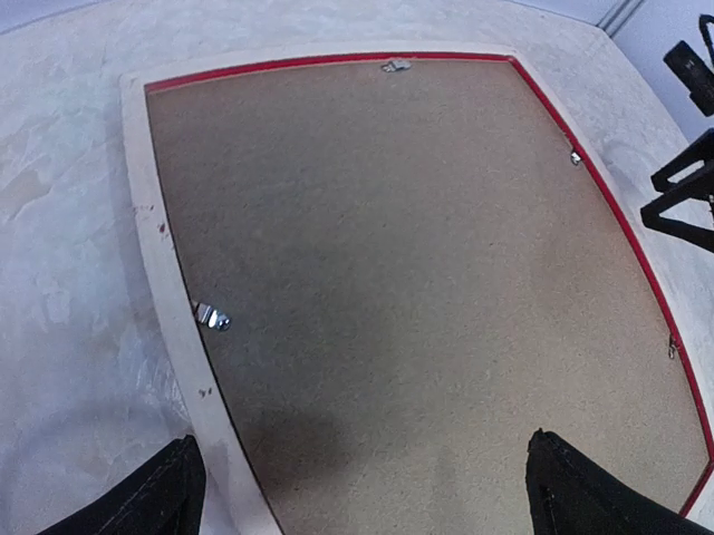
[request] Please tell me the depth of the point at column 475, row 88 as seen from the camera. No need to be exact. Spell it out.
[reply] Twenty-eight centimetres.
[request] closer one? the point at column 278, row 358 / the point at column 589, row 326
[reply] The point at column 278, row 358.
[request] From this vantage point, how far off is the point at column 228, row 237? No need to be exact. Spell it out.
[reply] Eighteen centimetres.
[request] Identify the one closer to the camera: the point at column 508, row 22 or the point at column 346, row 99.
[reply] The point at column 346, row 99.
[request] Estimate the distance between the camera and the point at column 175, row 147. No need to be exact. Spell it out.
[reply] Nineteen centimetres.
